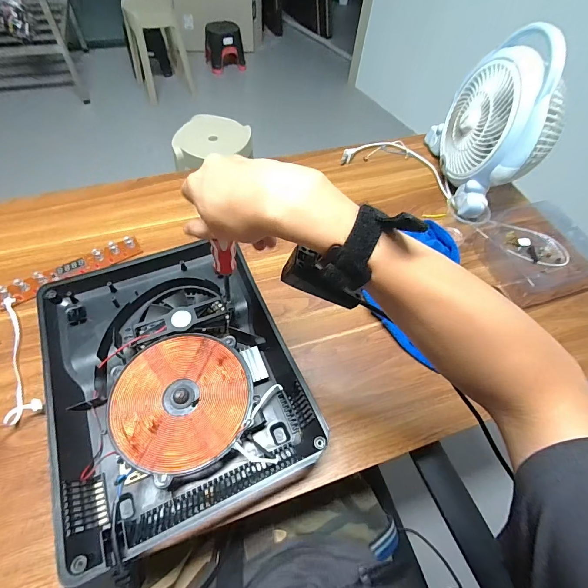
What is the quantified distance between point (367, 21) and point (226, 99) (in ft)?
3.53

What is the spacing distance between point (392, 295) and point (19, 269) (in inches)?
22.72

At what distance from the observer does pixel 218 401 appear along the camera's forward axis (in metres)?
0.39

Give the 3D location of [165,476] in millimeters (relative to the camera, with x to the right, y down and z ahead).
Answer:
(-132, 187, 348)

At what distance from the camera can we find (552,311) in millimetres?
550

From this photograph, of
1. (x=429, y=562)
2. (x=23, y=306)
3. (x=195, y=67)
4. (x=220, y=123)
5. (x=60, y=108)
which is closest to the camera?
(x=23, y=306)

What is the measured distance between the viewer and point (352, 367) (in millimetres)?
476

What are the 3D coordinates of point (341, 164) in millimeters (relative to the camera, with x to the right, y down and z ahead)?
(102, -279, 730)

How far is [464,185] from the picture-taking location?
0.65 meters

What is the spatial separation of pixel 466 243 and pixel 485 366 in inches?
17.63

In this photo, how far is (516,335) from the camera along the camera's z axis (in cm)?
23.5

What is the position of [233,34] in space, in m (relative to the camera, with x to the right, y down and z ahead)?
(-0.418, -1.785, 2.339)

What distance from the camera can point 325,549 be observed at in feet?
1.53

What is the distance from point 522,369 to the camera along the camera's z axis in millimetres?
232

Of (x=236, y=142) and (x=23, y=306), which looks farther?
(x=236, y=142)

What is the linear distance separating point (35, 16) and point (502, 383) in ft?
8.65

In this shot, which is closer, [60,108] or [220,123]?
[220,123]

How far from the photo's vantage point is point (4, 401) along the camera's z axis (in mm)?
424

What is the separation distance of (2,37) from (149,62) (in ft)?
2.39

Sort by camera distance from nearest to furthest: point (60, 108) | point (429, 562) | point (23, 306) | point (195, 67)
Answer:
point (23, 306)
point (429, 562)
point (60, 108)
point (195, 67)

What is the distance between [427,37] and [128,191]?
216.0cm

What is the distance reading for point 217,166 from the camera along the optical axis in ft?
0.90

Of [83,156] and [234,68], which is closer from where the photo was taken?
[83,156]
